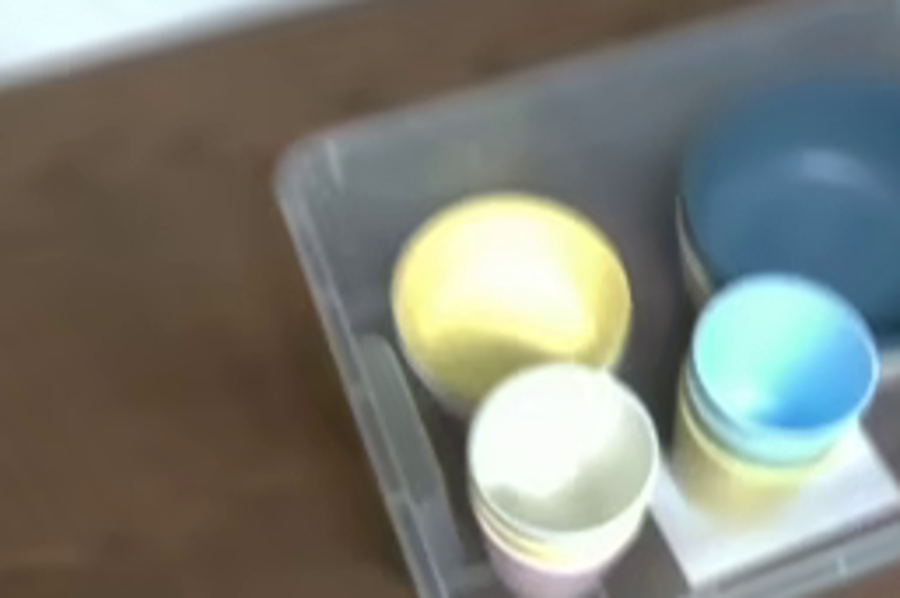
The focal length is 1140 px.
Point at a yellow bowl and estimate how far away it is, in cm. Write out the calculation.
Position in the image: (513, 288)
Edge pixels: (397, 325), (619, 260)
Size in pixels = √((619 - 397)² + (325 - 260)²) = 231 px
Physical size ≈ 12.2 cm
Distance from the camera = focal length × physical size / size in pixels = 1140 × 12.2 / 231 = 60.2 cm
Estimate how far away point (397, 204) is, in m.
0.60
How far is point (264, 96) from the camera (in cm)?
77.7
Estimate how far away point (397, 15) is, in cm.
81.6
